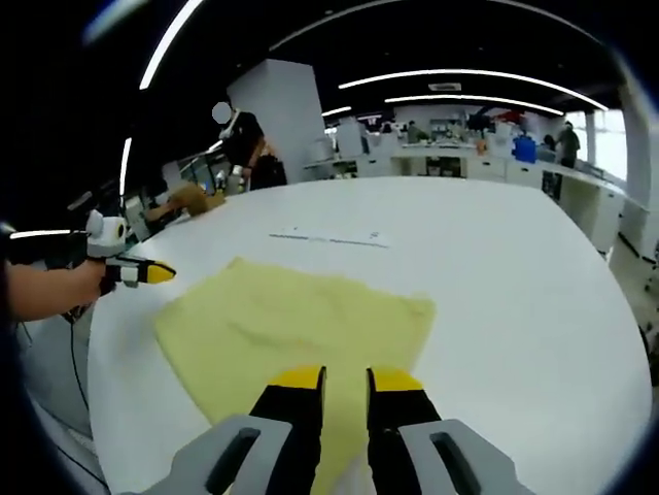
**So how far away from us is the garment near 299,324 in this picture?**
around 21.8cm

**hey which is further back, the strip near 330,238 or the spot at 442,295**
the strip near 330,238

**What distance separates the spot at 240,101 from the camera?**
around 233.2cm

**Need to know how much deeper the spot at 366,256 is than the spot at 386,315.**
around 12.5cm

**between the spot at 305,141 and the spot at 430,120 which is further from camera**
the spot at 430,120

